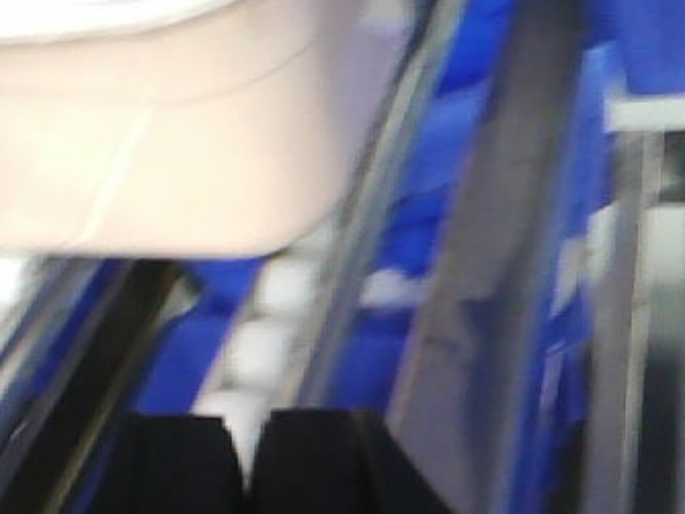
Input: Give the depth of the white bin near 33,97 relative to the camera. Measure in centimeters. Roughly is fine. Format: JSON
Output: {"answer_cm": 34}
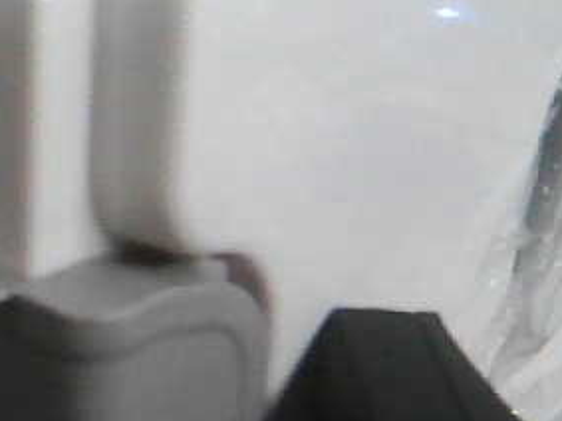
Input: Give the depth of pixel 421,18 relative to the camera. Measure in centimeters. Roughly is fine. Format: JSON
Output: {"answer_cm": 13}
